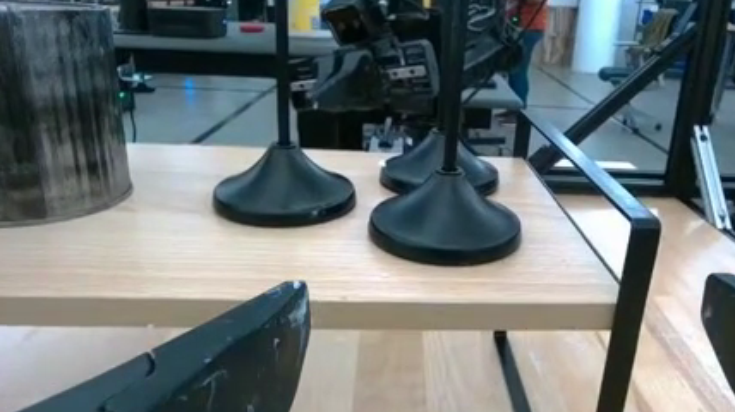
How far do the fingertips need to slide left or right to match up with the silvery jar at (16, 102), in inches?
7.1 left
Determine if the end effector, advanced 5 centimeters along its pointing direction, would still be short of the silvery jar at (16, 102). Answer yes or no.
Yes
